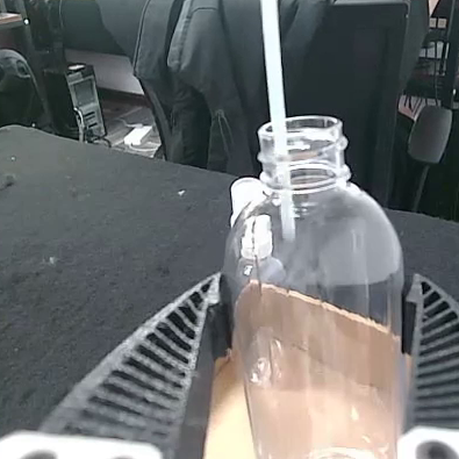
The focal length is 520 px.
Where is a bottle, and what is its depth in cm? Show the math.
Location: (316, 314)
Edges: (232, 300), (400, 296)
Size in pixels = sqrt((400 - 232)^2 + (300 - 296)^2) = 168 px
Physical size: about 3.9 cm
Distance = focal length * physical size / size in pixels = 520 * 3.9 / 168 = 12.1 cm
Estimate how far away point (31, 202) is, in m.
0.519
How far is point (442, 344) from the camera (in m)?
0.102
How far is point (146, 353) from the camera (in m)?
0.101
